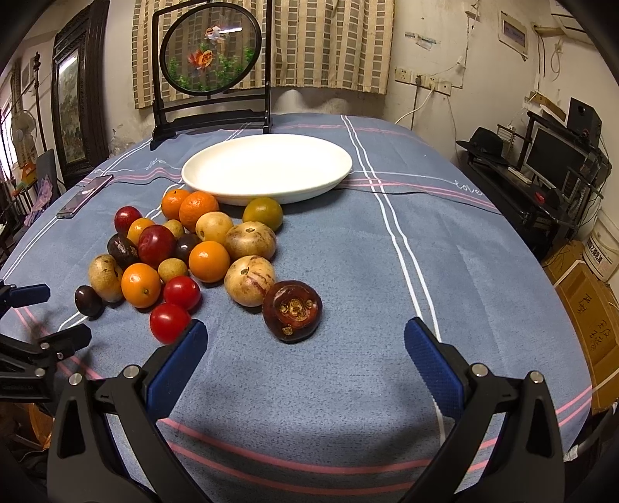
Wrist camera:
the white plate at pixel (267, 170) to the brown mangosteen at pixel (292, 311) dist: 10.6 inches
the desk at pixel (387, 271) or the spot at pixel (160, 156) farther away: the spot at pixel (160, 156)
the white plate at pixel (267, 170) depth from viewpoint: 14.0 inches
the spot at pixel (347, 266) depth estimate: 8.3 inches
